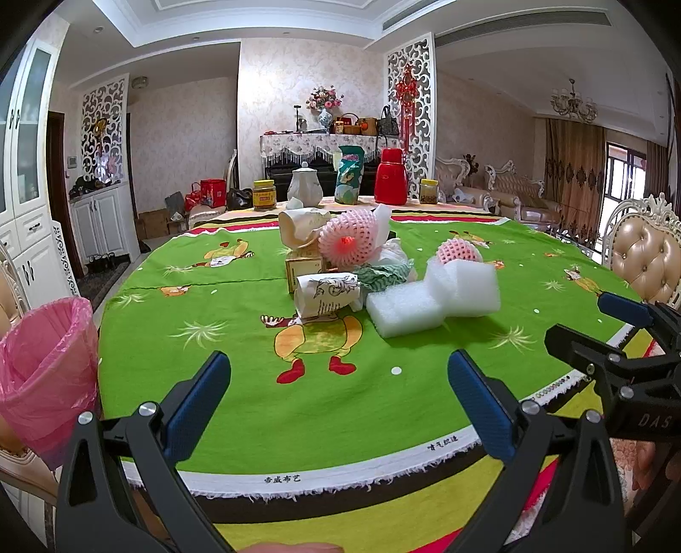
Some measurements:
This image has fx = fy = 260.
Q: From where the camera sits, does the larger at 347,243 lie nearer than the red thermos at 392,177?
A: Yep
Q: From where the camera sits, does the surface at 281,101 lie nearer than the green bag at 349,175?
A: Nope
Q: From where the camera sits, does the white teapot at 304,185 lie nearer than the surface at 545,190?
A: Yep
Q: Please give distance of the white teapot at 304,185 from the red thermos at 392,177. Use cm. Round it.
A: 36
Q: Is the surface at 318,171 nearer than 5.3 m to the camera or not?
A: Yep
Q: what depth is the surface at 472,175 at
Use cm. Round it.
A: 351
